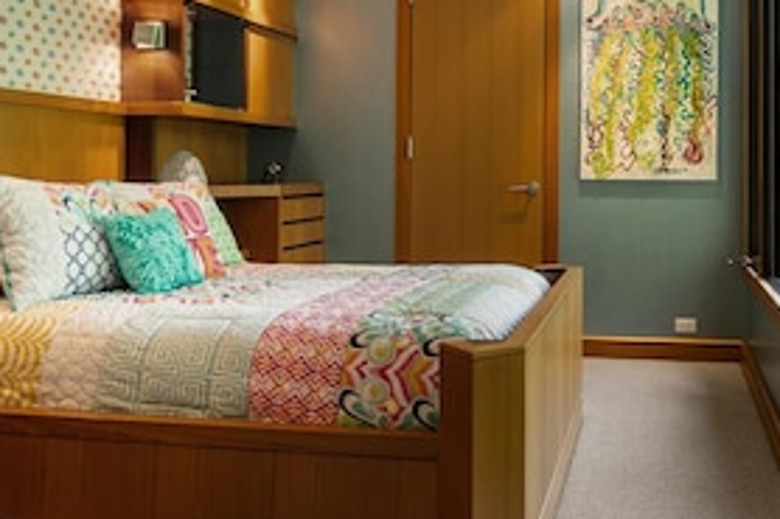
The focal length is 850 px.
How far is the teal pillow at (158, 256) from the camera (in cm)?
279.6
